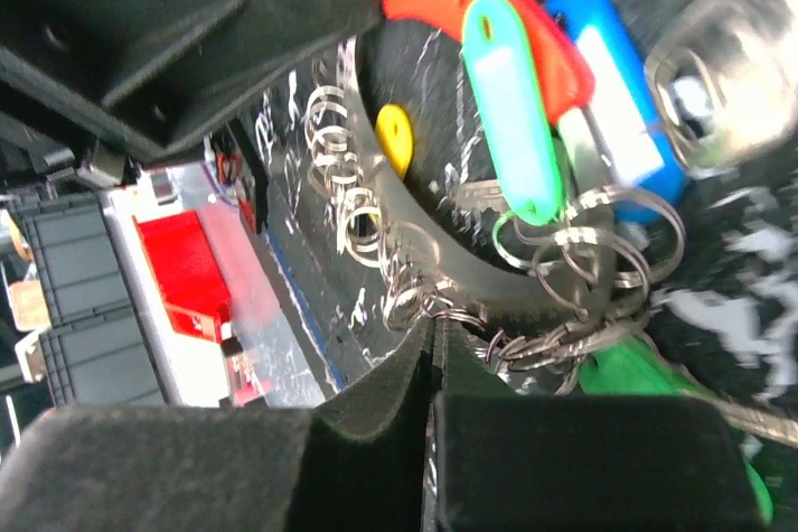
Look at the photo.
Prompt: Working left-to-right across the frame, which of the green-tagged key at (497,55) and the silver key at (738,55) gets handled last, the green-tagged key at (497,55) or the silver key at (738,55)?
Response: the silver key

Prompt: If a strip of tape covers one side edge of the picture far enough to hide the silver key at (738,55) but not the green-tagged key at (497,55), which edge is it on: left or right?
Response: right

